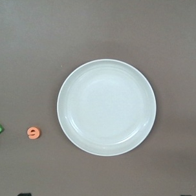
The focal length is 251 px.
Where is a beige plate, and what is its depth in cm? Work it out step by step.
Location: (106, 106)
Endpoints: (56, 107), (156, 107)
Apparent span = 156 - 56 = 100 px
Physical span ≈ 20.2 cm
Distance from the camera = focal length * physical span / apparent span = 251 * 20.2 / 100 = 50.7 cm
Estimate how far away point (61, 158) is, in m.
0.549
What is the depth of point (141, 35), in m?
0.500
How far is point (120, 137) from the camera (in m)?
0.534
